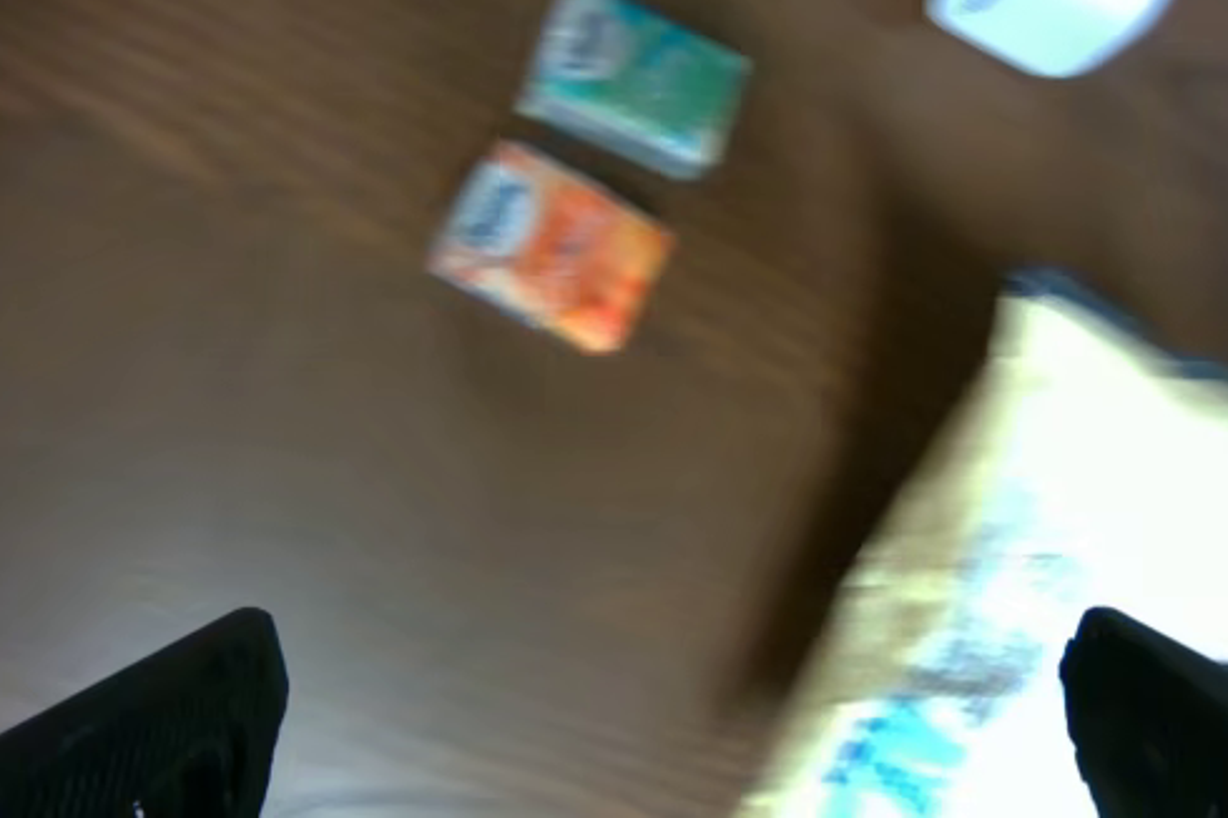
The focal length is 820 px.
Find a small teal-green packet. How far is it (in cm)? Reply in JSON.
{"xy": [636, 86], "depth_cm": 31.3}
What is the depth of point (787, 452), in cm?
35.2
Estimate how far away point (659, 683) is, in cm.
32.6
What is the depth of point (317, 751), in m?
0.285
